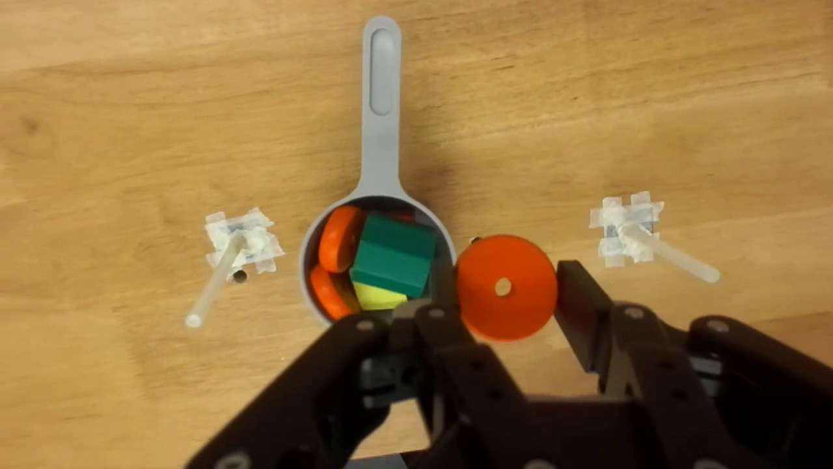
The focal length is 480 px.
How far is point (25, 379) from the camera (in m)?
0.331
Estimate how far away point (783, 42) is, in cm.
29.2
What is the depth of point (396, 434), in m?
0.352
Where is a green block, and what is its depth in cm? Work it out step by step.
Pixel: (394, 254)
Opposite edges: (384, 289), (403, 222)
Size in pixels = √((403 - 384)² + (289 - 222)²) = 70 px
Physical size ≈ 3.7 cm
Distance from the camera = focal length × physical size / size in pixels = 480 × 3.7 / 70 = 25.4 cm
